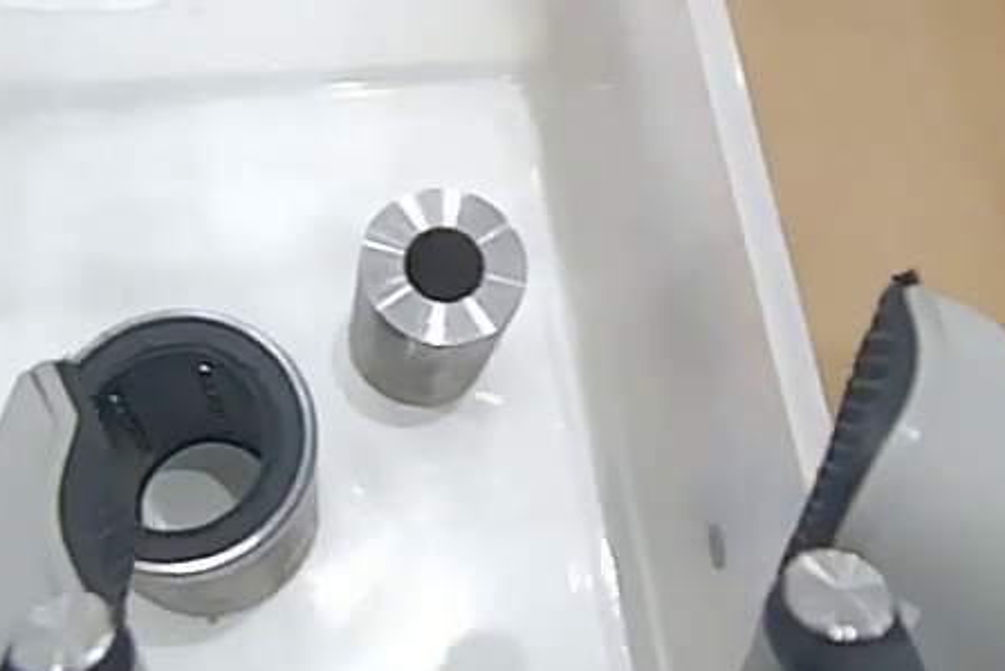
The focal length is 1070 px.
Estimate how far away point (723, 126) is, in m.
0.209
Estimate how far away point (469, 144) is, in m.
0.307
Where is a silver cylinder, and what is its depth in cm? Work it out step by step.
Pixel: (445, 268)
Edge pixels: (356, 288), (517, 307)
Size in pixels = sqrt((517 - 356)**2 + (307 - 288)**2) = 162 px
Physical size ~ 3.6 cm
Depth = focal length * physical size / size in pixels = 1070 * 3.6 / 162 = 23.8 cm
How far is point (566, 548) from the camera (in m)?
0.274
